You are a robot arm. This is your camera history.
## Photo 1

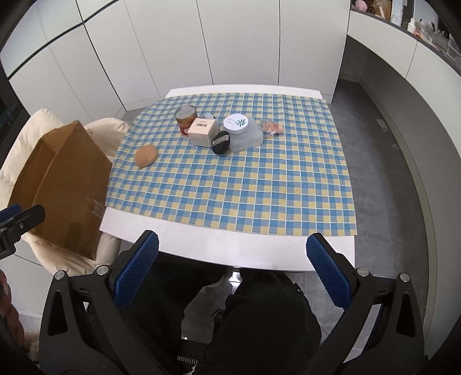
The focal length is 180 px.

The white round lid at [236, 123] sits 37.8 centimeters from the camera.
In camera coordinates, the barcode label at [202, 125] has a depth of 38.4 centimeters.
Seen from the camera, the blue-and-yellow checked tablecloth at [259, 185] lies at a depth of 34.4 centimeters.
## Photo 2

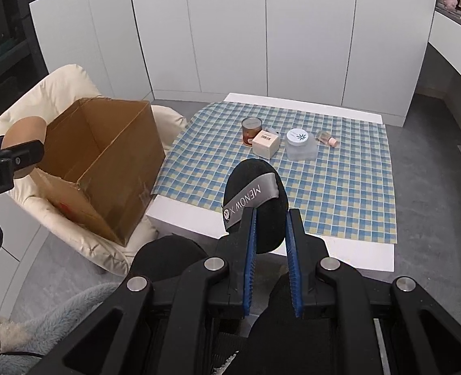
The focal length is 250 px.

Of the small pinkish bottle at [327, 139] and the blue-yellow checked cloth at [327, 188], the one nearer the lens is the blue-yellow checked cloth.
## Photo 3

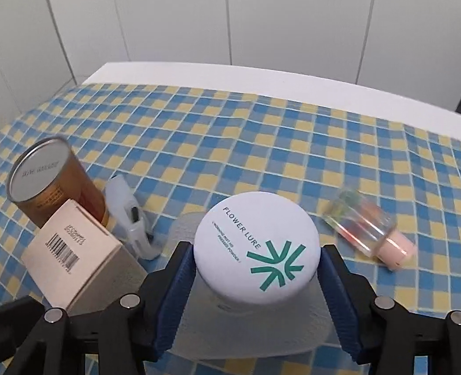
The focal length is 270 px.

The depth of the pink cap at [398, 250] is 13.0 centimeters.
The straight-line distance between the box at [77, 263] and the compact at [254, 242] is 8.8 centimeters.
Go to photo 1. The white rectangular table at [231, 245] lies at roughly 29.2 centimeters from the camera.
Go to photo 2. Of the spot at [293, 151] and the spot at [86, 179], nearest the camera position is the spot at [86, 179].
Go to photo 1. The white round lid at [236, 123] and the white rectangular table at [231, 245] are 25.4 centimeters apart.
